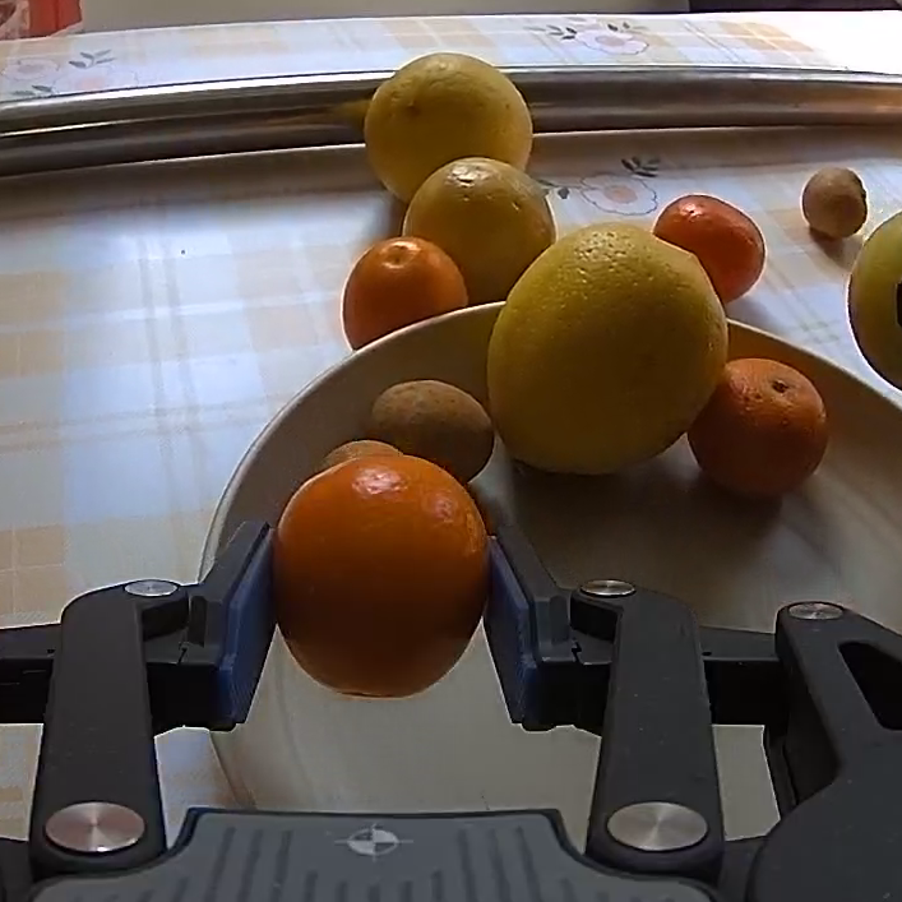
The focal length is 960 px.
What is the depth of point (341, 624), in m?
0.13
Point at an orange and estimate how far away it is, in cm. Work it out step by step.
Position in the image: (375, 542)
Edges: (380, 457), (380, 697)
Size in the image = 697 − 457 = 240 px
Physical size ≈ 3.6 cm
Distance = focal length × physical size ÷ size in the image = 960 × 3.6 ÷ 240 = 14.4 cm
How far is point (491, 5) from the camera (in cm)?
155.2
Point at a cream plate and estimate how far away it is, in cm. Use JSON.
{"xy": [892, 531], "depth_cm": 22.2}
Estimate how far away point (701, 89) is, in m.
0.39
